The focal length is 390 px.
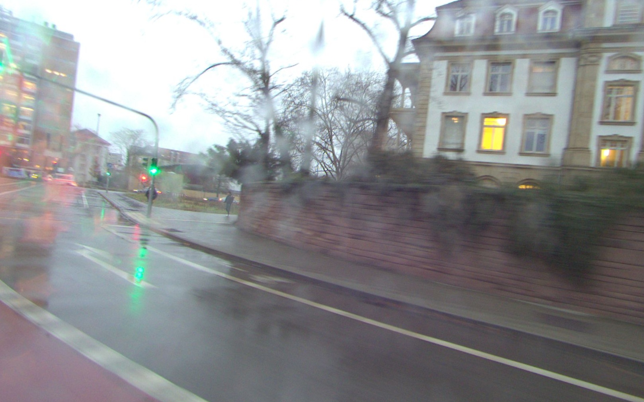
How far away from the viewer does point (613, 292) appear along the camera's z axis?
25.7 ft

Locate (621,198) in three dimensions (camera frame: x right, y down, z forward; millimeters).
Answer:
(6267, -58, 7870)

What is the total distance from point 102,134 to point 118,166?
14.4 feet

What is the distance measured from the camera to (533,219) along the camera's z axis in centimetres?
867

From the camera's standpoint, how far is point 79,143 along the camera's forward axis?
2082 inches

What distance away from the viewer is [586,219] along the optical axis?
26.0 ft

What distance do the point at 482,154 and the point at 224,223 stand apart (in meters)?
19.6

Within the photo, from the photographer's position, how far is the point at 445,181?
11.1 metres

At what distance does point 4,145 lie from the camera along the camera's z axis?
5555 cm

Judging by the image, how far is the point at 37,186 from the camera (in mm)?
57250

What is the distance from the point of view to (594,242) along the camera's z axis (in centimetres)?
785

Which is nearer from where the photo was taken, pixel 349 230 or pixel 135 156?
pixel 349 230

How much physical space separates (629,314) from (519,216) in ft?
9.35

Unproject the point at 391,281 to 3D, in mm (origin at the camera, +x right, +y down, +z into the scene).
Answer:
(1727, 1919, 9585)

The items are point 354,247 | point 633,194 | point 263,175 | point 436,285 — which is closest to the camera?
point 633,194

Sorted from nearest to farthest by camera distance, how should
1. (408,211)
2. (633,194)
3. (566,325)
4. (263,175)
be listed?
1. (566,325)
2. (633,194)
3. (408,211)
4. (263,175)

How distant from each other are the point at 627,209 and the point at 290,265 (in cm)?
783

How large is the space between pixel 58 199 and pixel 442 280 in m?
55.5

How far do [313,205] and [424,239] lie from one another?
185 inches

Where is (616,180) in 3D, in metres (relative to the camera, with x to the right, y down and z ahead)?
(6.51, -0.44, 8.32)

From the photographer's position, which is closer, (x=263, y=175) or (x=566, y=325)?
(x=566, y=325)

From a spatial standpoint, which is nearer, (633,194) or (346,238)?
(633,194)

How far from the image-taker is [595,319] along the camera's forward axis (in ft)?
25.2
